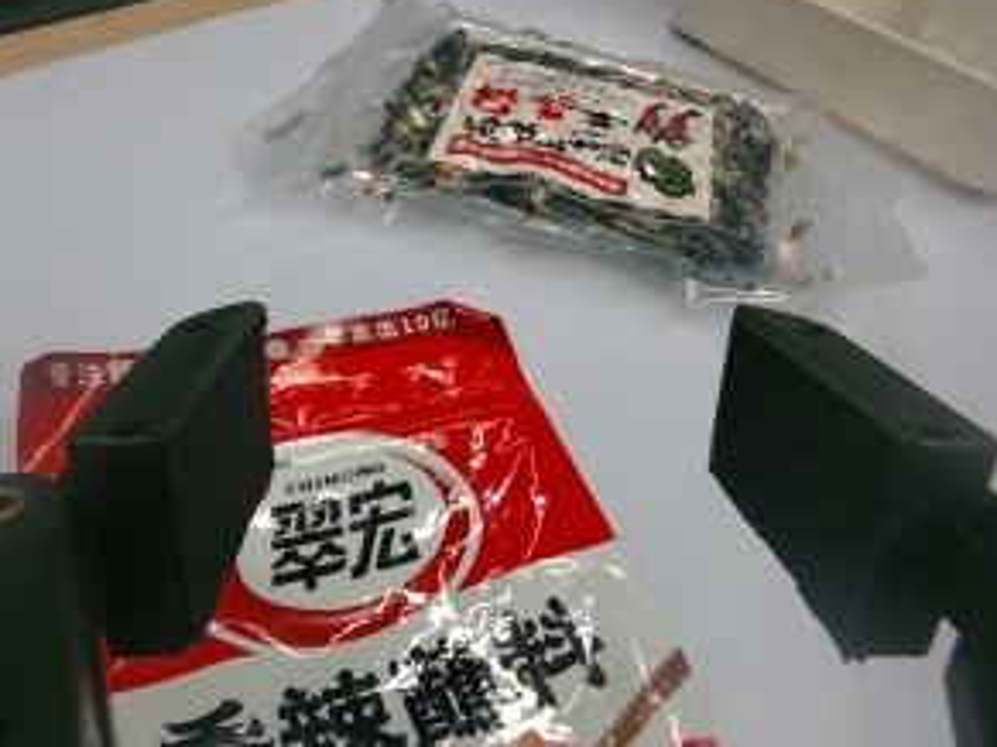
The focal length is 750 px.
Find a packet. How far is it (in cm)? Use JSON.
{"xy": [505, 125], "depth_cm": 32.9}
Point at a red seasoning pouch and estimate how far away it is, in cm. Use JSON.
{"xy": [436, 656], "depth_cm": 19.1}
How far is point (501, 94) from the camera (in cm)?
34.7
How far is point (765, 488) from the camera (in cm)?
9.6
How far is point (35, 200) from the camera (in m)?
0.29
